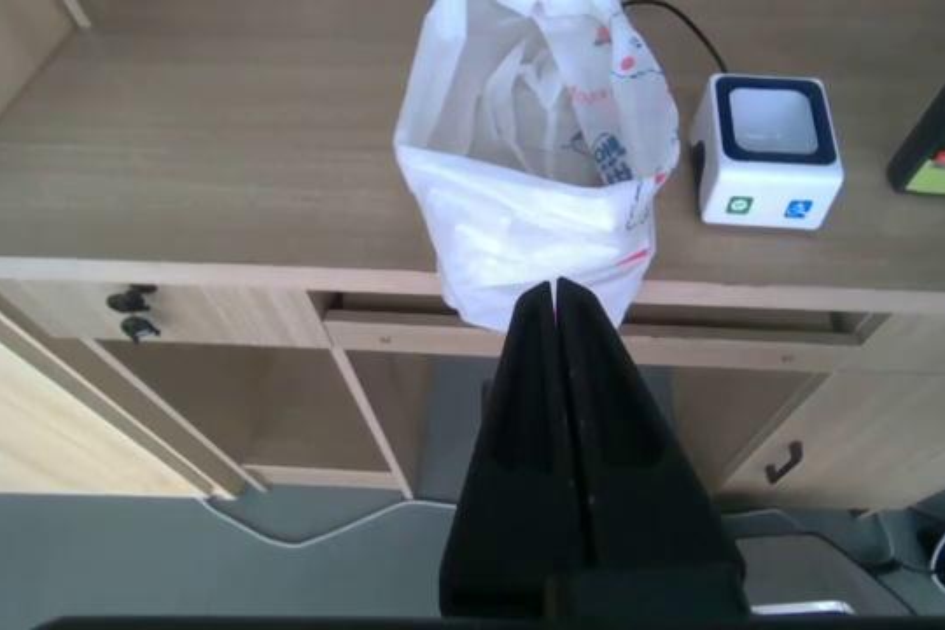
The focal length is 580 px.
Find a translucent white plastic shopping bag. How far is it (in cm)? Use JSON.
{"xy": [538, 128], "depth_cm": 54.7}
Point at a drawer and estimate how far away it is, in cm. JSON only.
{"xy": [238, 315], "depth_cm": 54.7}
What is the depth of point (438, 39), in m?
0.515
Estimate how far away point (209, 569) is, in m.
1.031
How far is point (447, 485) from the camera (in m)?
1.119
